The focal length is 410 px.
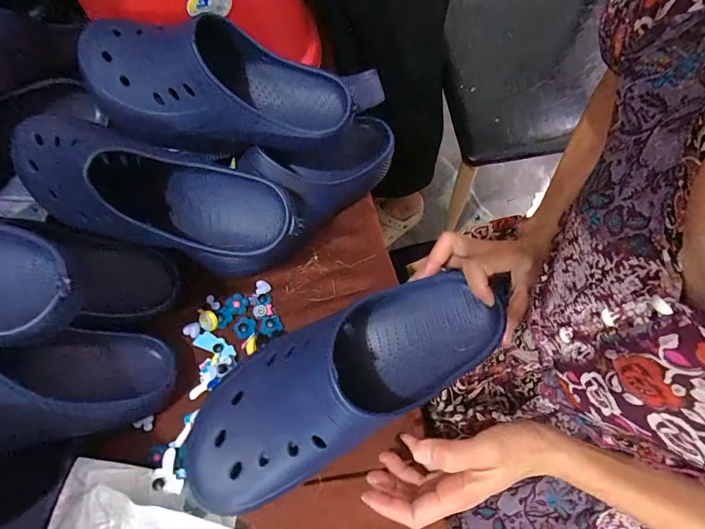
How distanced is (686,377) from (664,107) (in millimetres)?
148

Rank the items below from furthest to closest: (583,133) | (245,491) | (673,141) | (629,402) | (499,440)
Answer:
(583,133) > (245,491) > (499,440) > (629,402) > (673,141)

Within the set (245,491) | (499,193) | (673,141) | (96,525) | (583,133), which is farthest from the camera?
(499,193)

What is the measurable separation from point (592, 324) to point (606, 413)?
2.47 inches

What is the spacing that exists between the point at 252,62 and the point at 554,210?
355 millimetres

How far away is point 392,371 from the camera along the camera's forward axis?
372mm

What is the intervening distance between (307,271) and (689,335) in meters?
0.38

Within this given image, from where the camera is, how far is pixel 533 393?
0.41 m

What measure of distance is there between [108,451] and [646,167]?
0.53 metres

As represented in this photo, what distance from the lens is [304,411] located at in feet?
1.03

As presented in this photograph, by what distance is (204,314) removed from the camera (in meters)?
0.48

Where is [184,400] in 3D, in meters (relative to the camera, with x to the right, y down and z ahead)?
(-0.187, 0.153, 0.460)

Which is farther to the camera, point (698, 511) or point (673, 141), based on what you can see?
point (698, 511)

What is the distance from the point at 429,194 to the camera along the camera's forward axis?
4.224 ft

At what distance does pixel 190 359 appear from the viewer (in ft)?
1.56

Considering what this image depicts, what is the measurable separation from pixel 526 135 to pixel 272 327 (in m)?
0.63

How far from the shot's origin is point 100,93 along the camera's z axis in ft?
1.41

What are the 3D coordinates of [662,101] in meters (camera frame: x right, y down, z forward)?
(0.172, -0.090, 0.219)

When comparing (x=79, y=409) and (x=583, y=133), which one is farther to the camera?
(x=583, y=133)

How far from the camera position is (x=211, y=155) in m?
0.48

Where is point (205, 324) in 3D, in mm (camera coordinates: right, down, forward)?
(-171, 71, 482)

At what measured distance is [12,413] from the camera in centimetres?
34.4
